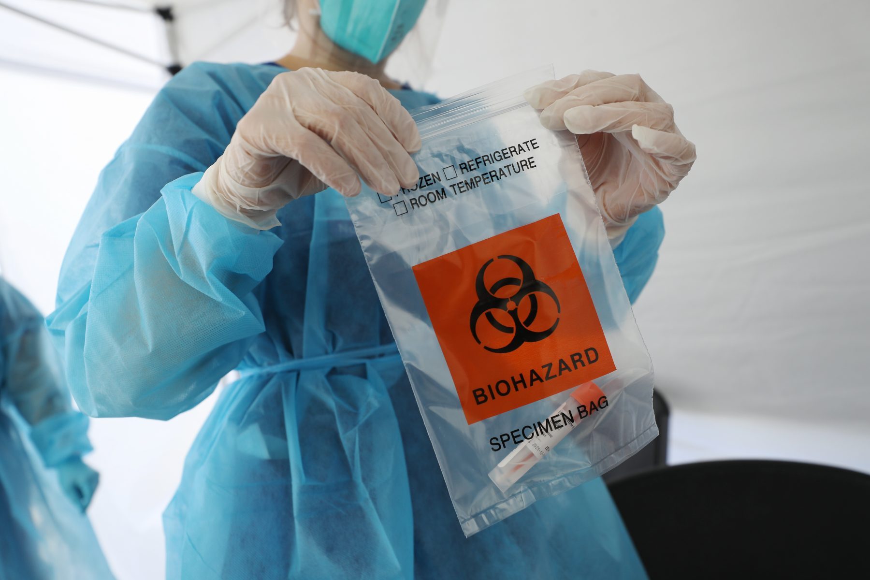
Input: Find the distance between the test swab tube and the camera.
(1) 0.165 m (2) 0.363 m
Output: 2
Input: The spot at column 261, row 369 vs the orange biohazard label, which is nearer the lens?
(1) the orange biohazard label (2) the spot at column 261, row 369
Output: 1
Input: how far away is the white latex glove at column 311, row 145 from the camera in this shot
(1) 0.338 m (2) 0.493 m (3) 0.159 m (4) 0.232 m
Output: 1
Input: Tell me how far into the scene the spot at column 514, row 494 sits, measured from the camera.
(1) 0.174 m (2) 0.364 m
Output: 2
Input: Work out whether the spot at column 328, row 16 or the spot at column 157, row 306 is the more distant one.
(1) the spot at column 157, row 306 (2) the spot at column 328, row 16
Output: 2
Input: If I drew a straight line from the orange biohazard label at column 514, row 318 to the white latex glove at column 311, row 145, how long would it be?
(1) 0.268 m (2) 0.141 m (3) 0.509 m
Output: 2
